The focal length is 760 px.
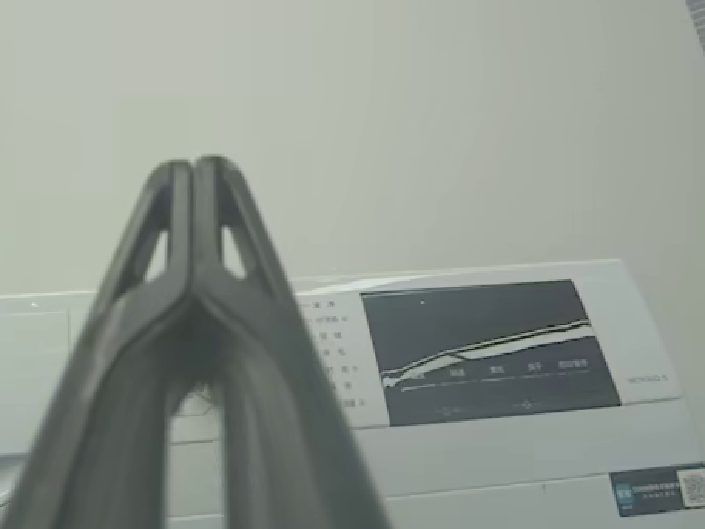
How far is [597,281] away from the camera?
595 mm

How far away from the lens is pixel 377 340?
1.749 feet

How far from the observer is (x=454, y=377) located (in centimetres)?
53.8

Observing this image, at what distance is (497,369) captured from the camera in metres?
0.548

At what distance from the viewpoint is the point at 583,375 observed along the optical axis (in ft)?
1.835

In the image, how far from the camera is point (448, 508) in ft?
1.632

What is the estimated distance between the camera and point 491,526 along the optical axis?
49.7 cm

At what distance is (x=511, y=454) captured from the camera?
52.2cm
